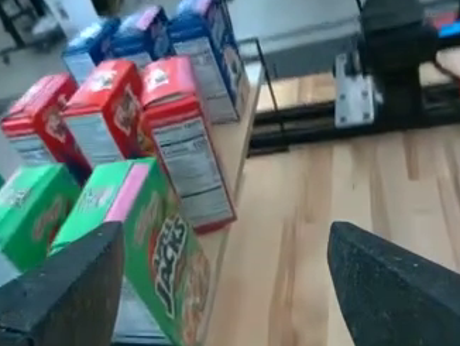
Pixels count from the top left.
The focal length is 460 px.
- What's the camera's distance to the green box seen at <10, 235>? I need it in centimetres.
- Close to 26.3 centimetres.
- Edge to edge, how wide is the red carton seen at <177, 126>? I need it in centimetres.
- It's about 4.0 centimetres across.
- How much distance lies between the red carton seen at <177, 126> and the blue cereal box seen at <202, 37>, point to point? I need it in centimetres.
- The distance is about 15.2 centimetres.
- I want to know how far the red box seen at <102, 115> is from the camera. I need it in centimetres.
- The depth is 35.5 centimetres.
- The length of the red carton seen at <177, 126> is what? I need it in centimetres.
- Probably 14.0 centimetres.
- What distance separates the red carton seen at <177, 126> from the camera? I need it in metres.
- Close to 0.319 metres.
